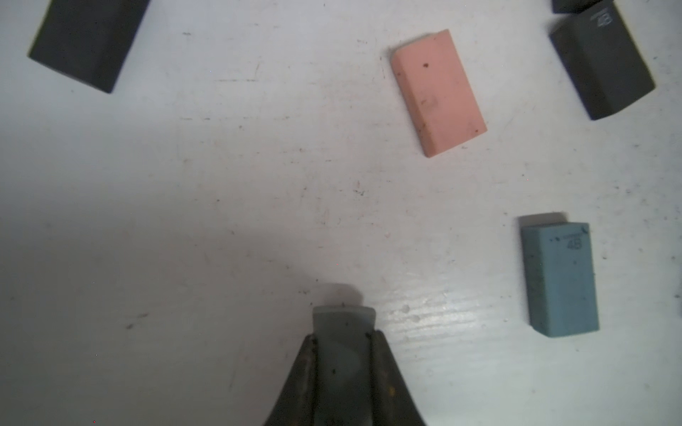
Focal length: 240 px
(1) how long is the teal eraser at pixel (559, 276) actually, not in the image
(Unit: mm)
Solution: Around 45 mm
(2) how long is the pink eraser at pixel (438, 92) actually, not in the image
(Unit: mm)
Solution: Around 44 mm
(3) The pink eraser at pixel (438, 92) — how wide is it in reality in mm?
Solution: Around 26 mm
